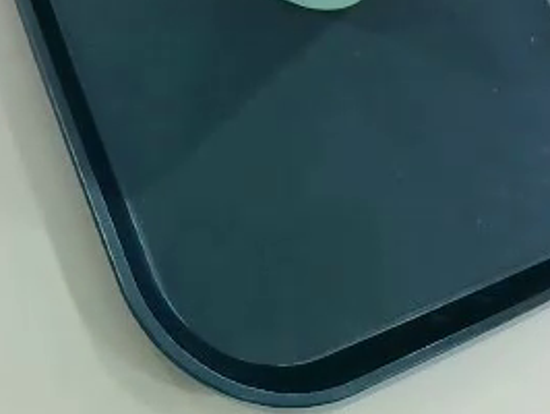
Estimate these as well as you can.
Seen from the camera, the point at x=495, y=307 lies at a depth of 27.5 cm.
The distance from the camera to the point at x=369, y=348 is 25.5 cm.
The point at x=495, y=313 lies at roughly 27.2 cm from the camera.
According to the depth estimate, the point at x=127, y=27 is 26.2 cm from the camera.
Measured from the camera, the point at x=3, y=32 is 24.8 cm away.
